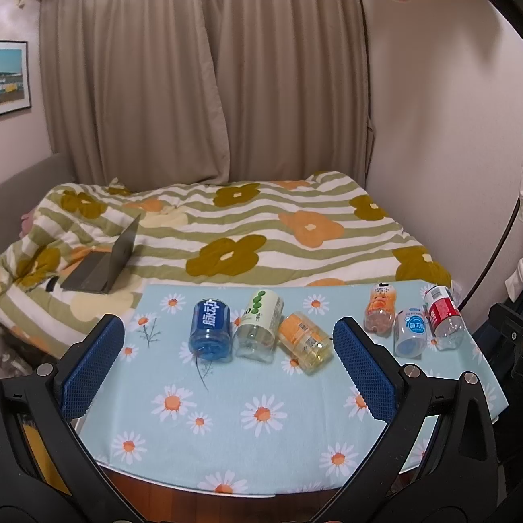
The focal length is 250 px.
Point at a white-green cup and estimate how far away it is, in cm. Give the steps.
Position in the image: (258, 324)
Opposite edges: (240, 320), (278, 329)
Apparent span = sqrt((278 - 240)**2 + (329 - 320)**2) = 39 px
Real span ~ 6.1 cm
Distance from the camera = focal length * real span / apparent span = 250 * 6.1 / 39 = 39.1 cm
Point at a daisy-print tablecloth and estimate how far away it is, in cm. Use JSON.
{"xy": [264, 443], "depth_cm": 25.2}
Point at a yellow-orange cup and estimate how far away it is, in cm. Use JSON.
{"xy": [304, 341], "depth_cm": 33.5}
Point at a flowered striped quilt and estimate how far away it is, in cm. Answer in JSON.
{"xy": [232, 241], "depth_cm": 99.2}
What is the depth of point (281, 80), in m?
1.265
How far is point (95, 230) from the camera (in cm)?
108.1
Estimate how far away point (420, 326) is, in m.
0.308
